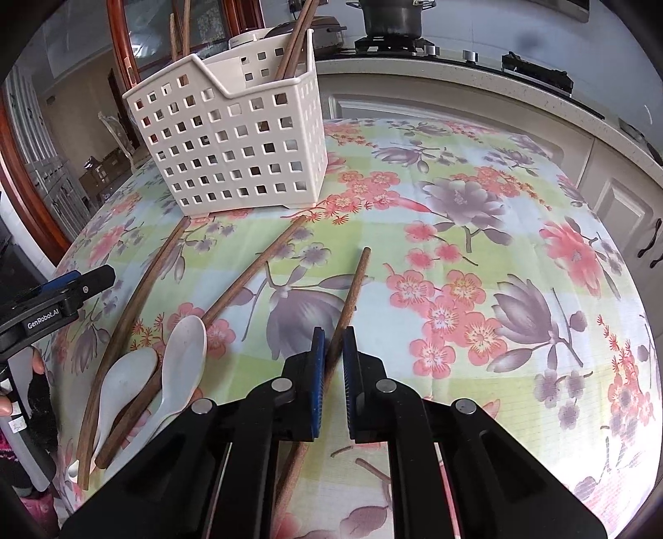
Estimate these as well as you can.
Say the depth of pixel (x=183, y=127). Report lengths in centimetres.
15.0 centimetres
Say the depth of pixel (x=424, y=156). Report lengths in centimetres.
25.7 centimetres
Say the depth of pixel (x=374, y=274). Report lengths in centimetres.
16.0 centimetres
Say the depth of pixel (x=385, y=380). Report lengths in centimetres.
7.6 centimetres
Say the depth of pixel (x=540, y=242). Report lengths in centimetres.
16.0 centimetres
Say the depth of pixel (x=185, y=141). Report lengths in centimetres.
16.0 centimetres
